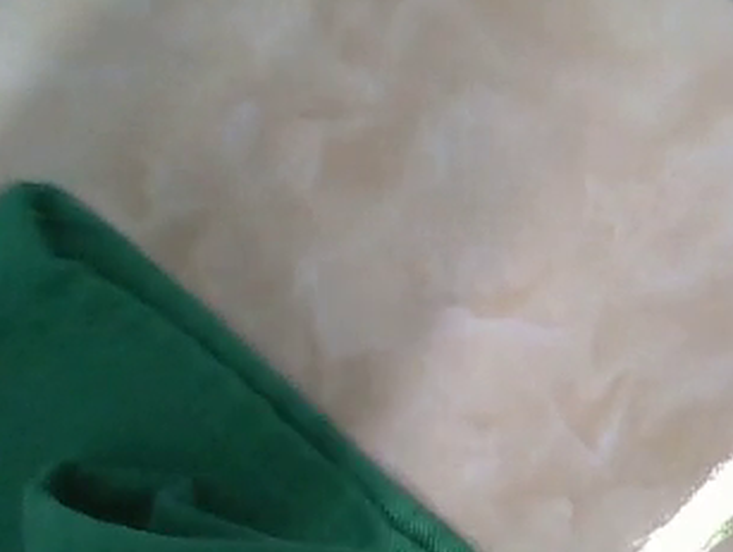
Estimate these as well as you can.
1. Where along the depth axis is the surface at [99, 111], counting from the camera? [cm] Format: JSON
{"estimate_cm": 21.0}
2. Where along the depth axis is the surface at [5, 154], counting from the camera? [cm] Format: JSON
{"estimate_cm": 21.2}
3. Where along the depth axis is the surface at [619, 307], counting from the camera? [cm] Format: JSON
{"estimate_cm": 20.8}
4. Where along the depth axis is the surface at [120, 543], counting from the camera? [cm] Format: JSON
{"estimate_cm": 21.0}
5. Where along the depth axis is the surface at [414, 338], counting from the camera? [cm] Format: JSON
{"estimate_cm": 21.2}
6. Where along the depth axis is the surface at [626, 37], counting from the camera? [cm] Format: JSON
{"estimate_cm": 20.2}
